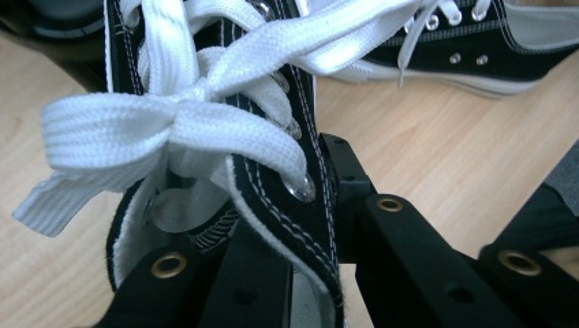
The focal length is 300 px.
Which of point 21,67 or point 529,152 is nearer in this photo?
point 21,67

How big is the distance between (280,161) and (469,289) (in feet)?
0.150

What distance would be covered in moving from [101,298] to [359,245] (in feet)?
0.757

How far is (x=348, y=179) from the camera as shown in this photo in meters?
0.089

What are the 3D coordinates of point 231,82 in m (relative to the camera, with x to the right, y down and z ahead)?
(-0.015, -0.021, 0.076)

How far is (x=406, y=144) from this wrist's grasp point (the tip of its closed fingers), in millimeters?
193

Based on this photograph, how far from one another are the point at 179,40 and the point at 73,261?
229 millimetres

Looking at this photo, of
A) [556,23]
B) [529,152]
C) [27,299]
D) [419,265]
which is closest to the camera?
[419,265]

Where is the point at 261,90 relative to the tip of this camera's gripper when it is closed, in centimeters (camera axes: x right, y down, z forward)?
(-1.8, -2.2, -3.0)

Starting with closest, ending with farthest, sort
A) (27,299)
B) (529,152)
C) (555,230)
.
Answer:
(27,299) < (529,152) < (555,230)

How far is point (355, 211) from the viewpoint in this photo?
8.5cm

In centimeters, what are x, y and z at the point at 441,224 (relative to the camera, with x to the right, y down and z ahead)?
(13.6, 5.4, 26.4)

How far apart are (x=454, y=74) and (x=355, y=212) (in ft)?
0.777

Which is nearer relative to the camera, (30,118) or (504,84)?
(30,118)

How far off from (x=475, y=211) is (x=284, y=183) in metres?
0.263

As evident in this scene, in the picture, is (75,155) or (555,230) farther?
(555,230)

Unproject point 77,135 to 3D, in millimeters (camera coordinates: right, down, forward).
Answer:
(-45, -6, 63)

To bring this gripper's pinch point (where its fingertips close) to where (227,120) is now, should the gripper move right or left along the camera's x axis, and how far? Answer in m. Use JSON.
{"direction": "left", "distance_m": 0.025}

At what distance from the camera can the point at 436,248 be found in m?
0.062

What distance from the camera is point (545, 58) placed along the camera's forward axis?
24.6 cm

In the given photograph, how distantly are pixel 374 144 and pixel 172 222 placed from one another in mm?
218

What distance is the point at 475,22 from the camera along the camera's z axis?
225 millimetres

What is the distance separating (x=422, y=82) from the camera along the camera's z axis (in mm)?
290

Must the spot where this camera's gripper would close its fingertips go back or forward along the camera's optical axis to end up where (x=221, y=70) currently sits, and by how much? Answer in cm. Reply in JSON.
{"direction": "back", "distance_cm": 3.5}

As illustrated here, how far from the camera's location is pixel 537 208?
1.111ft

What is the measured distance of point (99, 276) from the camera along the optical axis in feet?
0.744

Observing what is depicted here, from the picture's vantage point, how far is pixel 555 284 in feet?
0.177
